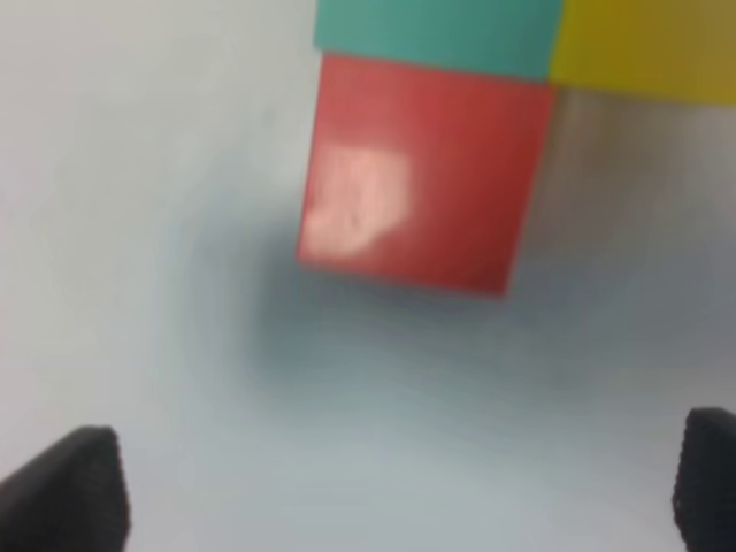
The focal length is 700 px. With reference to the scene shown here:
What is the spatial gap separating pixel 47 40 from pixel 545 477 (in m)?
0.159

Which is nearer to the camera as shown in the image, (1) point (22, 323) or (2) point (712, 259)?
(2) point (712, 259)

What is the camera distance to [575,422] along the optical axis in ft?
0.558

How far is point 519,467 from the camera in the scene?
0.175 m

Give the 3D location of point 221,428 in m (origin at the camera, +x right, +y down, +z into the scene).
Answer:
(-0.039, 0.039, 0.183)

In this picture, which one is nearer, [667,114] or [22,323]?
[667,114]

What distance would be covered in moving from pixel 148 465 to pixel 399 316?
0.081m

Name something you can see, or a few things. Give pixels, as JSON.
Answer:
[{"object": "red block", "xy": [424, 177]}, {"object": "teal block", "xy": [443, 32]}, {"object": "yellow block", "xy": [644, 47]}]

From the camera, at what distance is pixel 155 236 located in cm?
17.3

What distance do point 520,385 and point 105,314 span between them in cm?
10.6

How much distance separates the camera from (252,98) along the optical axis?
16.1 cm

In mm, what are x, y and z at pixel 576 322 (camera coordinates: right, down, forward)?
(48, 11, 164)

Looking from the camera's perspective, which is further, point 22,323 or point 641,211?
point 22,323

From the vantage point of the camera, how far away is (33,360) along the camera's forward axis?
187mm

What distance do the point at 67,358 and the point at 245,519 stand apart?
0.063 metres

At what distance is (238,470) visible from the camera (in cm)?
18.6

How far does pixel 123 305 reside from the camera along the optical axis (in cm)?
18.0

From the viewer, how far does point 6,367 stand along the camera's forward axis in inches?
7.40
